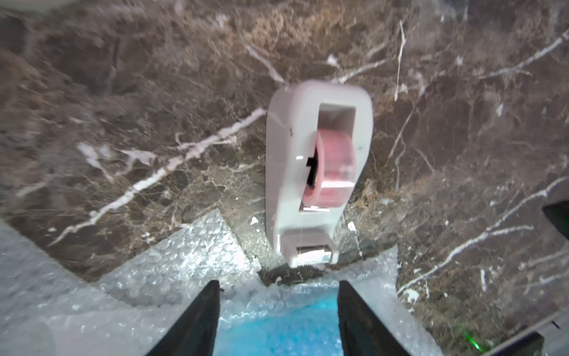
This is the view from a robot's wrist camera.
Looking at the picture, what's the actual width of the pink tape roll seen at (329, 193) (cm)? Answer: Around 2.4 cm across.
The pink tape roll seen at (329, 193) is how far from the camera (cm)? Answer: Estimated at 11.6 cm.
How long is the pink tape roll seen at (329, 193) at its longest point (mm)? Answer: I'd say 43 mm.
